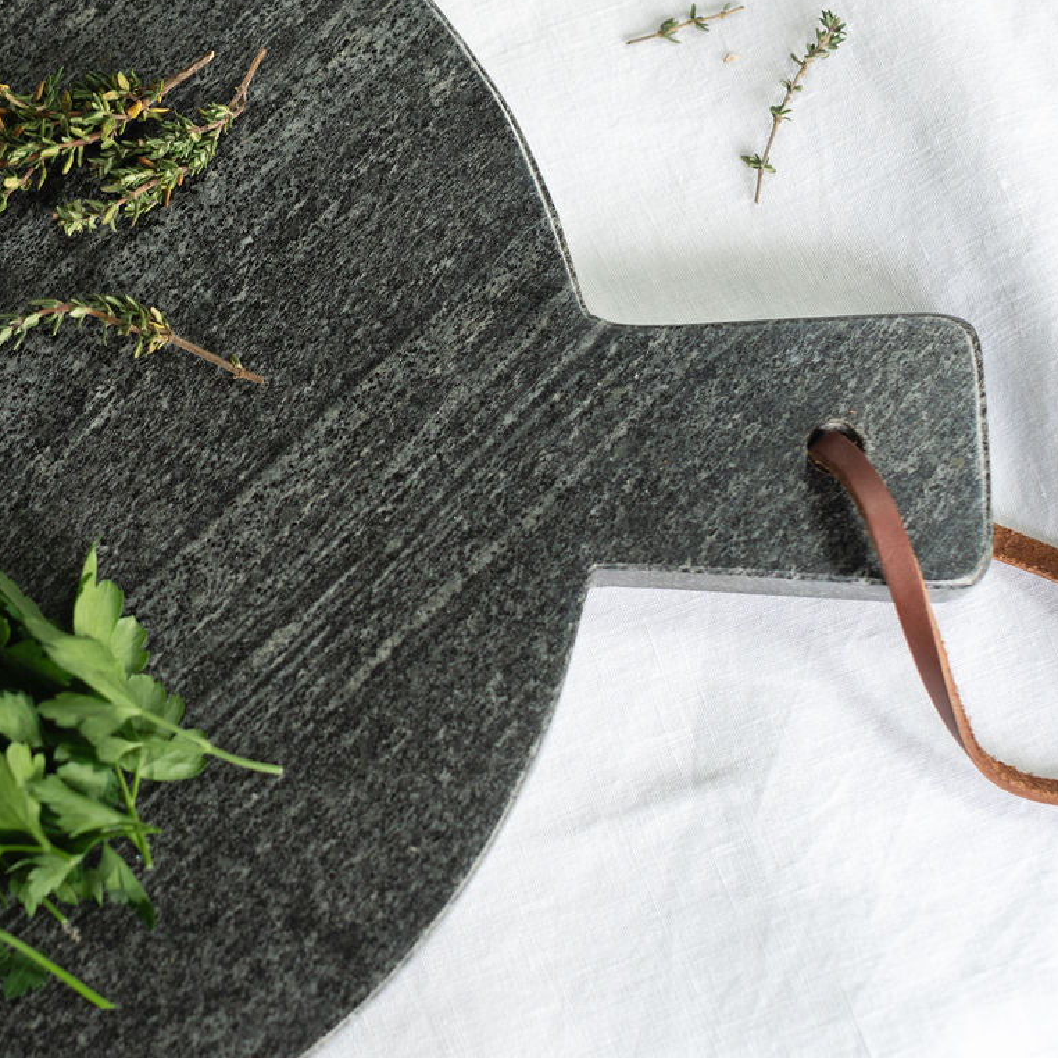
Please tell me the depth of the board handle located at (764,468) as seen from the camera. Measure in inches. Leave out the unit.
16.1
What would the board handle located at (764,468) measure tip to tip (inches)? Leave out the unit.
3.2
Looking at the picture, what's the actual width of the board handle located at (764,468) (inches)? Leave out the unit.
2.3
